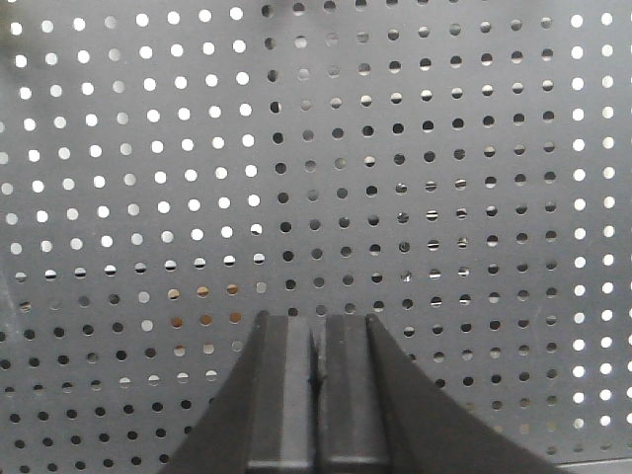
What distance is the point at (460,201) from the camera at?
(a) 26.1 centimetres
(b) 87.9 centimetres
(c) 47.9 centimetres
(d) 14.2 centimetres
a
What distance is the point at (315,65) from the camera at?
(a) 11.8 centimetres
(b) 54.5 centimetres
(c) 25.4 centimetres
c
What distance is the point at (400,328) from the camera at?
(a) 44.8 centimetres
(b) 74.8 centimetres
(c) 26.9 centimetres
c
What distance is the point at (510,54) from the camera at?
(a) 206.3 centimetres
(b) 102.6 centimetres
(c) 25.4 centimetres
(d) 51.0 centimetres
c
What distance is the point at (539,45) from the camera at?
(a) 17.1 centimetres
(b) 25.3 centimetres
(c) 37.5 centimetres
b
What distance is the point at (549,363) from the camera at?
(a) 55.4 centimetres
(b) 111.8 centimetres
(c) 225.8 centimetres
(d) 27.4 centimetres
d
